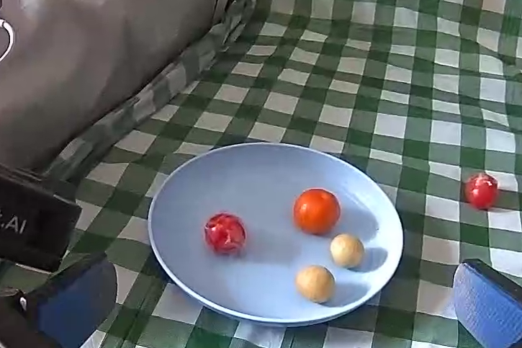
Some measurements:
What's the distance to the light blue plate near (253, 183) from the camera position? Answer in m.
approx. 0.471 m
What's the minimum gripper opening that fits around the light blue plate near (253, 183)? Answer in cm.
approx. 19.6 cm
